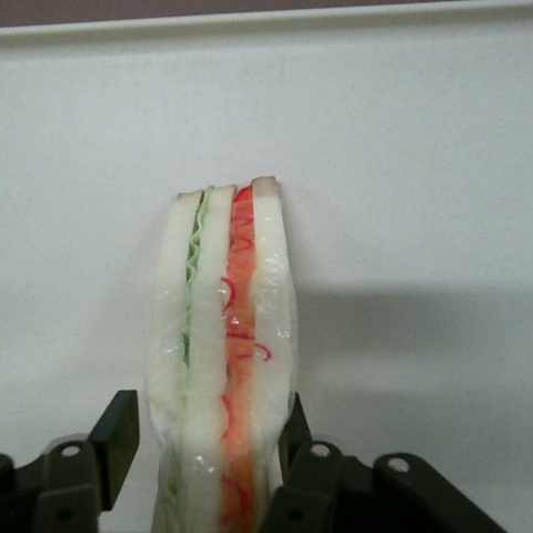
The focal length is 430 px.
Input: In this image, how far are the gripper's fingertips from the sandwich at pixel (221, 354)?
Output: Around 3.7 cm, I'd say.
